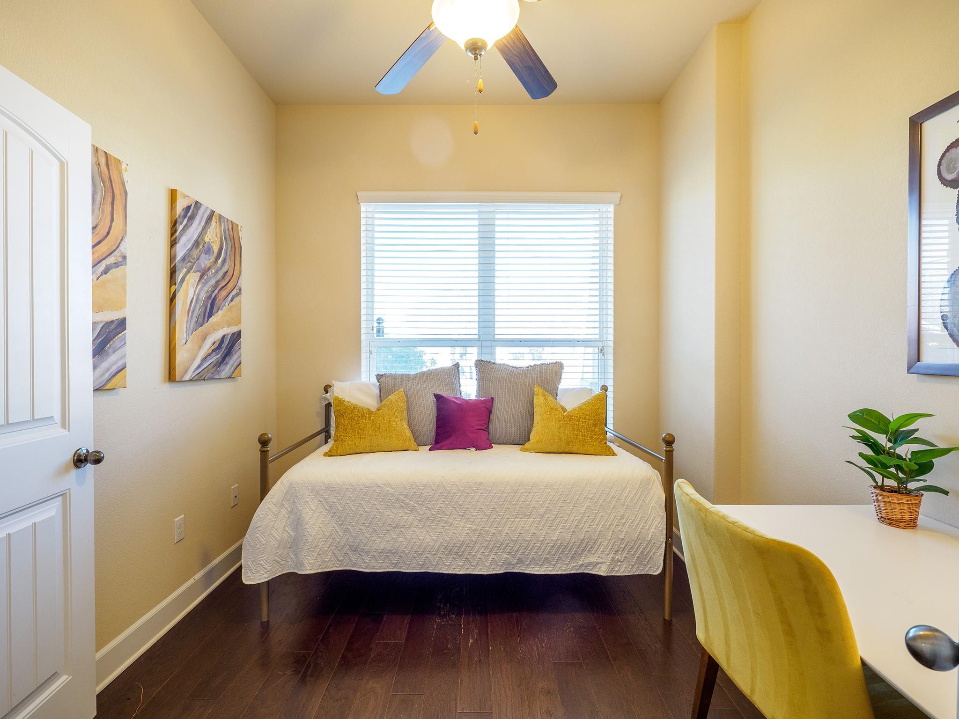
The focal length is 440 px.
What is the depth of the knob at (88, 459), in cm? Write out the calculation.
Endpoints: (72, 457), (104, 457)
Physical span ≈ 10.8 cm
Span in the image = 104 - 72 = 32 px
Distance = focal length · physical span / span in the image = 440 · 10.8 / 32 = 148.5 cm
